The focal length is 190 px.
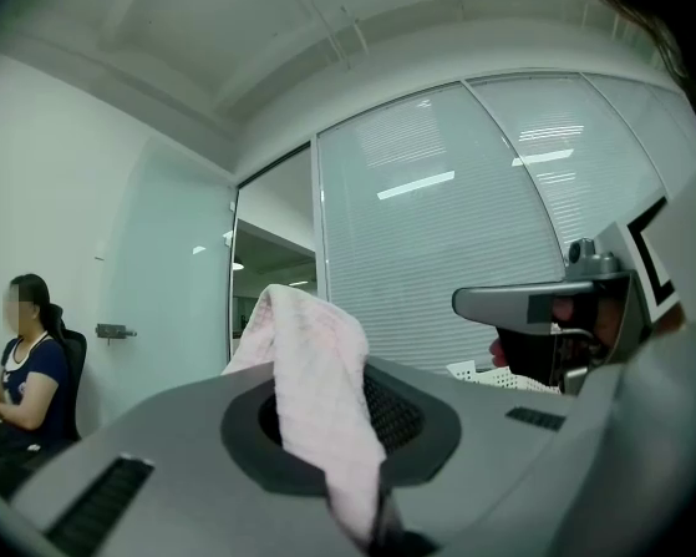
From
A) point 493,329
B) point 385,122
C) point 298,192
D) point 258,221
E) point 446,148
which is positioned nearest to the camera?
point 493,329

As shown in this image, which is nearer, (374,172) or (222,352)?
(374,172)

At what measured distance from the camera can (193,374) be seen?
1.020m

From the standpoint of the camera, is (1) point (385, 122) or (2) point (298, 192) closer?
(1) point (385, 122)

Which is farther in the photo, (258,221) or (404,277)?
(258,221)

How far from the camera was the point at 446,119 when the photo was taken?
0.801 meters

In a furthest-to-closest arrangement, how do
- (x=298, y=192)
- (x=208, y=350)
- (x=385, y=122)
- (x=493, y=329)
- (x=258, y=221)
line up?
(x=298, y=192), (x=258, y=221), (x=208, y=350), (x=385, y=122), (x=493, y=329)

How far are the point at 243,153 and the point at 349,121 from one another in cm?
124.1

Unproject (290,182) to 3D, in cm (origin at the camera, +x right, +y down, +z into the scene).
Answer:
(-71.2, -120.8, 212.2)

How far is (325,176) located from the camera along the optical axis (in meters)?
1.078

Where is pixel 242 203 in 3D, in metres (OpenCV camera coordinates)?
(-1.137, -0.804, 1.753)

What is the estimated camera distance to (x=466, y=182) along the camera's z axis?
2.444 ft

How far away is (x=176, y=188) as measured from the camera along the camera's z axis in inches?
39.11

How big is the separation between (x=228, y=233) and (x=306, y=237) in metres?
1.487

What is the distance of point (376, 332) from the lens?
0.841 m

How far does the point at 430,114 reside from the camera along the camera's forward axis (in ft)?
2.759

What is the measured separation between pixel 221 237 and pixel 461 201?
1.707 metres

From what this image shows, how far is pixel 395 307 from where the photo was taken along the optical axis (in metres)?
0.823

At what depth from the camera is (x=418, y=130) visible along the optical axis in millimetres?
862

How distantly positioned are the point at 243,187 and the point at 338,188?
1.169 meters

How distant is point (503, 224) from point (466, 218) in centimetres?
16.5

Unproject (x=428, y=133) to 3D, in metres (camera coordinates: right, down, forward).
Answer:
(0.462, -0.788, 0.838)

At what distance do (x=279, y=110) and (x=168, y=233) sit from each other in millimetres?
1627
